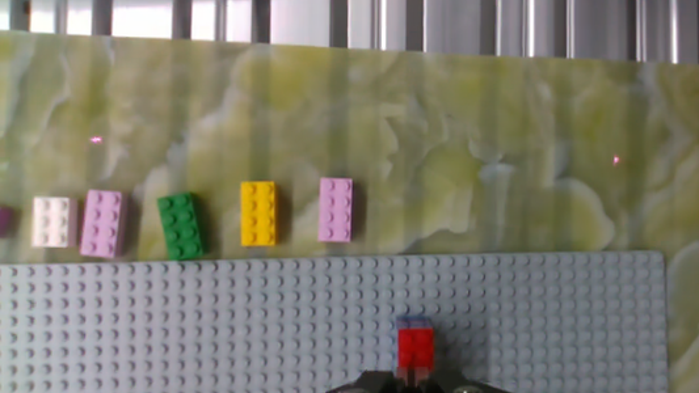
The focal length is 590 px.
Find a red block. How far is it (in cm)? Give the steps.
Position in the image: (415, 345)
Edges: (398, 349), (433, 349)
Apparent span = 433 - 398 = 35 px
Physical span: about 1.6 cm
Distance from the camera = focal length * physical span / apparent span = 590 * 1.6 / 35 = 27.0 cm
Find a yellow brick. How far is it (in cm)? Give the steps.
Position in the image: (257, 191)
Edges: (259, 182), (259, 245)
Apparent span = 245 - 182 = 63 px
Physical span: about 3.1 cm
Distance from the camera = focal length * physical span / apparent span = 590 * 3.1 / 63 = 29.0 cm
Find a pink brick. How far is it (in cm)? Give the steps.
Position in the image: (336, 187)
Edges: (334, 242), (336, 179)
Apparent span = sqrt((336 - 334)^2 + (242 - 179)^2) = 63 px
Physical span: about 3.1 cm
Distance from the camera = focal length * physical span / apparent span = 590 * 3.1 / 63 = 29.0 cm
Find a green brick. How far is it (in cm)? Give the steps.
Position in the image: (176, 206)
Edges: (174, 196), (187, 259)
Apparent span = sqrt((187 - 174)^2 + (259 - 196)^2) = 64 px
Physical span: about 3.1 cm
Distance from the camera = focal length * physical span / apparent span = 590 * 3.1 / 64 = 28.6 cm
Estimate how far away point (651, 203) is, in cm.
31.6
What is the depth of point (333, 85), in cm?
30.6
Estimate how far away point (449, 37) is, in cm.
31.4
